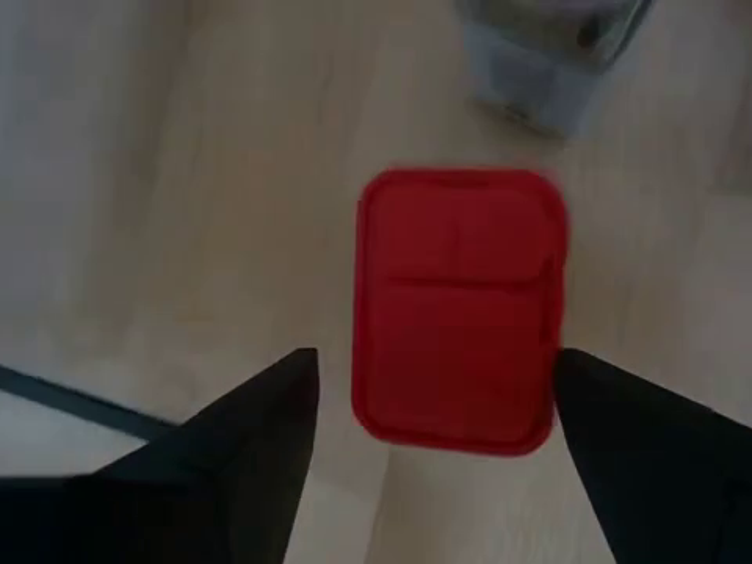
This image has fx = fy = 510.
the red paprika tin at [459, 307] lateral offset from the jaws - right 0.5 cm
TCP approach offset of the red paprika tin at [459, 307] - 0.8 cm
